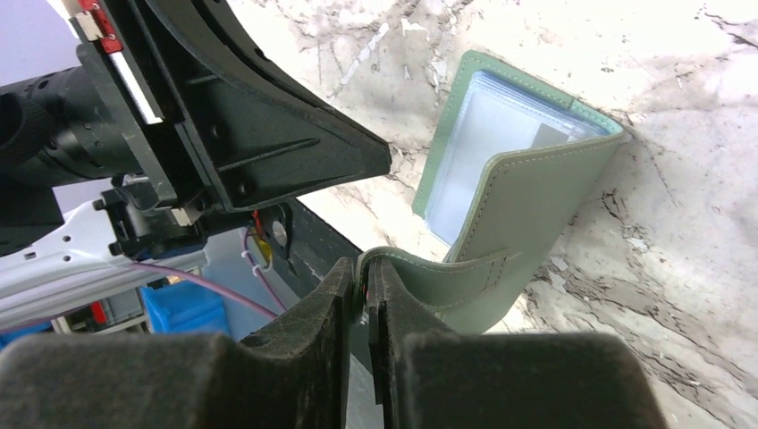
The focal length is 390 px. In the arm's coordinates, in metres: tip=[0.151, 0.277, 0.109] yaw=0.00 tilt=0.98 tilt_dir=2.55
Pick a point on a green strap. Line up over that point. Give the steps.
Green strap: at (446, 273)
Where the gripper would land: (508, 207)
Error right in the picture ≈ 0.026 m, after correcting for the viewing angle (in raw pixels, the point is left of the landing spot)
Error up in the picture ≈ 0.002 m
Picture right, in the arm's axes = (cos(yaw), sin(yaw)) = (cos(0.00), sin(0.00)) = (1.000, 0.000)
Picture up, in the arm's axes = (-sin(yaw), cos(yaw)) = (0.000, 1.000)
Move = error right × picture right + error up × picture up = 0.026 × (1.000, 0.000) + 0.002 × (0.000, 1.000) = (0.026, 0.002) m
Target = tip + move = (0.151, 0.277) + (0.026, 0.002) = (0.177, 0.279) m
Distance to move = √(0.026² + 0.002²) = 0.026 m
Lined up to begin with (within 0.02 m)? 0.026 ≥ 0.02, so no
